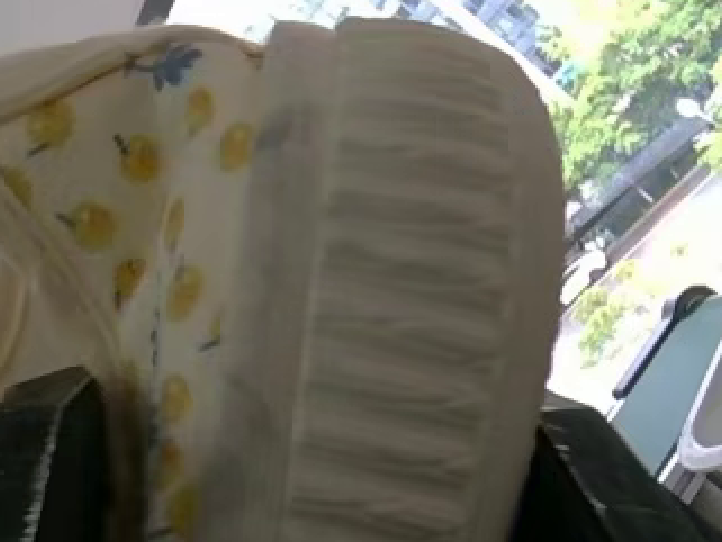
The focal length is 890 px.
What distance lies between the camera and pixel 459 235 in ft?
0.238

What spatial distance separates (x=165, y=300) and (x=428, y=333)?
0.089ft

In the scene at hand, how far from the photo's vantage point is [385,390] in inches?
2.65

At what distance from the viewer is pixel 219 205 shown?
77 millimetres

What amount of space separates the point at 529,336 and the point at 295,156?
23 millimetres

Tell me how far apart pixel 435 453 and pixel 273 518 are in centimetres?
1.3

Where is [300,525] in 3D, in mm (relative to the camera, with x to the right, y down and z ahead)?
(-4, 19, 66)

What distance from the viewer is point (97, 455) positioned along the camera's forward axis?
0.275 feet

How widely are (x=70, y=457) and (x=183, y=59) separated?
44mm

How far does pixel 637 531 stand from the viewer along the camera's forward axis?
67 millimetres

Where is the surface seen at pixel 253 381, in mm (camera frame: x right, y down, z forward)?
(-8, 8, 68)

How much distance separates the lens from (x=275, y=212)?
0.072m

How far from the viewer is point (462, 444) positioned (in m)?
0.068

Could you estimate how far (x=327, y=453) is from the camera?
66mm

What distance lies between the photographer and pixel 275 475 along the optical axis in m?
0.066

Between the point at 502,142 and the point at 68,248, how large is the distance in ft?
0.178

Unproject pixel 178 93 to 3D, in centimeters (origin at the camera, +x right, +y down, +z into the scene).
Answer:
(-1.9, -1.8, 9.3)

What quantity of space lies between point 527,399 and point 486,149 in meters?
0.020
